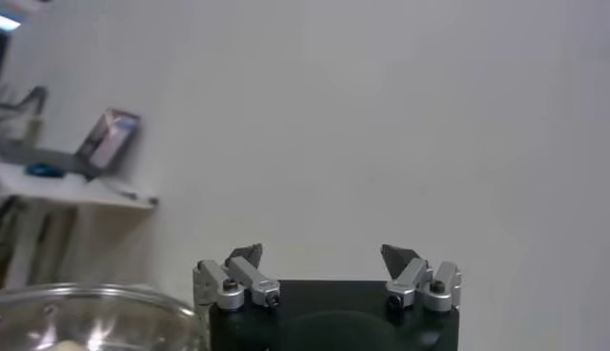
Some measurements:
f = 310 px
please estimate depth for the point at (x=591, y=31)
Answer in cm.
=> 36.7 cm
Give me the range from the camera to the point at (x=172, y=310). Answer in cm.
=> 39.9 cm
Can you tell how much farther the camera is from the point at (x=219, y=223) than from the point at (x=499, y=198) in cm?
=> 36.4 cm
depth check: the point at (x=241, y=90) beyond the point at (x=497, y=109)? True or false?
=> True
Along the viewing direction, how far away is the point at (x=376, y=99) in cm?
=> 53.8 cm
The point at (x=376, y=99) from the point at (x=219, y=223), distance in cm?
=> 46.5 cm
